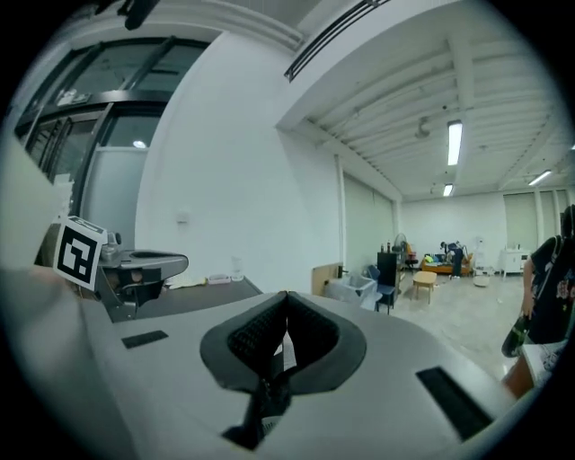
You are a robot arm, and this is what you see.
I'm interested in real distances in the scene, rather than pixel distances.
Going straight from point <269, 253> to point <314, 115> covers 184 cm.
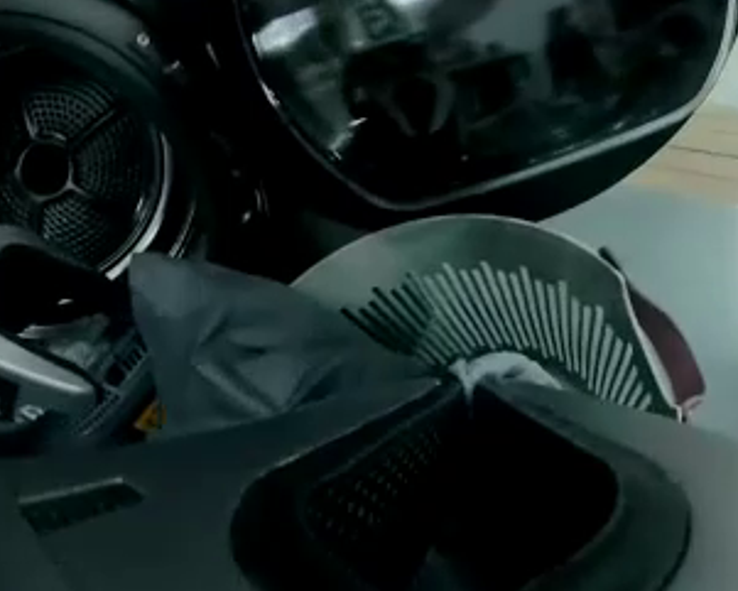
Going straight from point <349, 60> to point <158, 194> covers 64 cm.
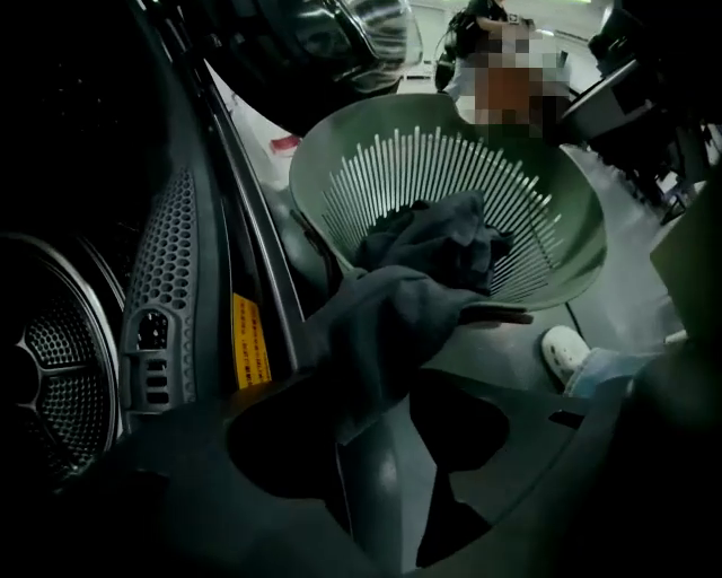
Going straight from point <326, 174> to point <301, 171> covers 7 cm.
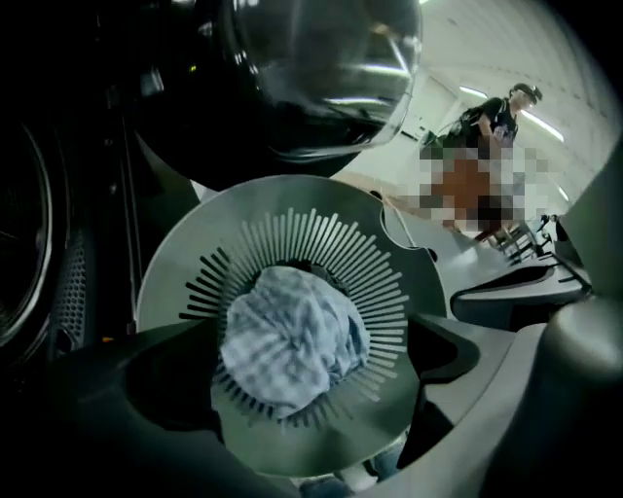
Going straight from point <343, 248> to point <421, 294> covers 18 cm.
